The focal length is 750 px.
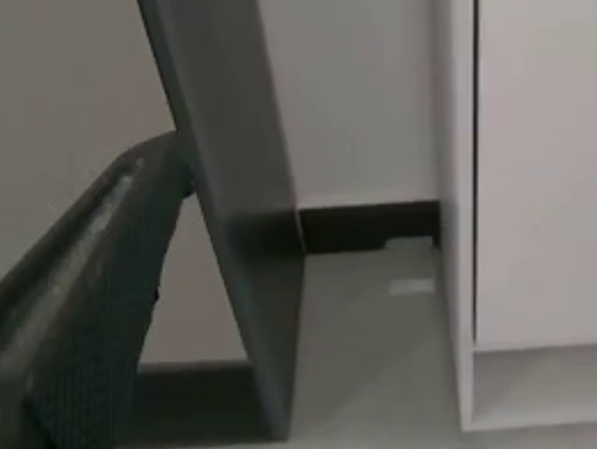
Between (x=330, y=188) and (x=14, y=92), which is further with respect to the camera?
(x=330, y=188)

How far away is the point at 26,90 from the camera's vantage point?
0.48 m

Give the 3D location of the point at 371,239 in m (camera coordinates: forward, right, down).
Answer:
(0.925, 0.093, 0.018)

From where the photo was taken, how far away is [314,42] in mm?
746

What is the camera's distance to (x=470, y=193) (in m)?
0.53

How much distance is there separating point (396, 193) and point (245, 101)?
10.86 inches

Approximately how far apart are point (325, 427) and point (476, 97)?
41.4 cm

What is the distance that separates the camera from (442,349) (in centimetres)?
80.8

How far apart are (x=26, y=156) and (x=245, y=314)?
8.41 inches

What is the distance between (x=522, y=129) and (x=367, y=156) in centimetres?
36.8

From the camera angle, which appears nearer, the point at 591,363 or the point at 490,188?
the point at 490,188

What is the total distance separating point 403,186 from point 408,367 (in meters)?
0.21

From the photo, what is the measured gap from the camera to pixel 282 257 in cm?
80.3

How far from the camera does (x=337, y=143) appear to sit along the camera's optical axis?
83.4 cm

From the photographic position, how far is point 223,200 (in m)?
0.57

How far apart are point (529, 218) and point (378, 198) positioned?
0.35m

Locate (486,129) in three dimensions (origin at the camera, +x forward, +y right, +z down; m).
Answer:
(0.489, 0.126, -0.064)

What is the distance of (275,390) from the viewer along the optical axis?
2.354 ft

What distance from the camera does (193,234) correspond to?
0.57 metres

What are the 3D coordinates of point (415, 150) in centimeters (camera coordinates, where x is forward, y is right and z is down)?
(83.1, 13.3, -8.4)

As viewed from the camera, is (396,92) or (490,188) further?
(396,92)
